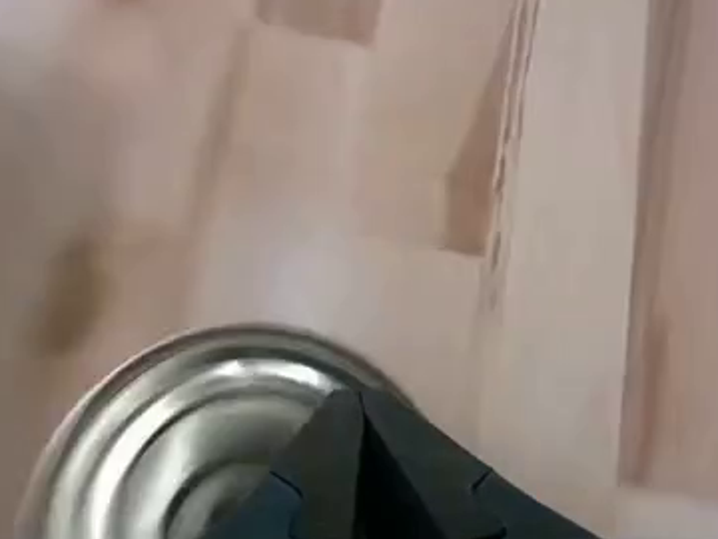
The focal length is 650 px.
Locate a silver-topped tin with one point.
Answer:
[184, 430]

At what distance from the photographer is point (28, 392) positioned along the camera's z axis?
0.539 ft

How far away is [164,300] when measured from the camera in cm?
17.6

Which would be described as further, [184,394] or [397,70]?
[397,70]

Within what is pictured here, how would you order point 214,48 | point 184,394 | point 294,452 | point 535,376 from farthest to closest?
1. point 214,48
2. point 535,376
3. point 184,394
4. point 294,452

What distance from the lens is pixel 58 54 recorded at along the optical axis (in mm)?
197

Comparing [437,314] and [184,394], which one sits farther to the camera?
[437,314]

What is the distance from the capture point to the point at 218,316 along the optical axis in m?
0.18

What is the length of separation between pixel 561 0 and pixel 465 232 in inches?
3.53

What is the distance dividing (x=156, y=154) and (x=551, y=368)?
129mm

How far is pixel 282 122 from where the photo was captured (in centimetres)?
19.8

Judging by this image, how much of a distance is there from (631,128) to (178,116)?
0.14m

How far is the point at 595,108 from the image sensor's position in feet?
0.69

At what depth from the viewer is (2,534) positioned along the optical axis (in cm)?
15.3

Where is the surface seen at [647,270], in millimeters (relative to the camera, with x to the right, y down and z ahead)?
(83, 1, 196)

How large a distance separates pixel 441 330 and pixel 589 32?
0.11 metres

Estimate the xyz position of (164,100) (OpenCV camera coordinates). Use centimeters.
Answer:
(-5.9, -5.1, 19.6)

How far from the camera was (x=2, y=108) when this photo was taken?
7.43 inches
